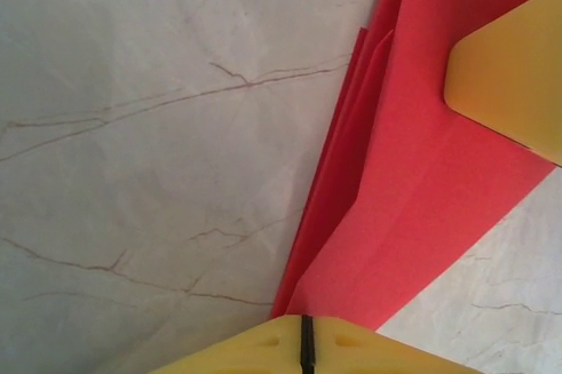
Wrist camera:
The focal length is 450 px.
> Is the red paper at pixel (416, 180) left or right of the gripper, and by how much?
Right 26 mm
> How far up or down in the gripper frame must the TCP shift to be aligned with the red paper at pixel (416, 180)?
Up 23 mm
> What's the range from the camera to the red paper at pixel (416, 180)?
107 mm
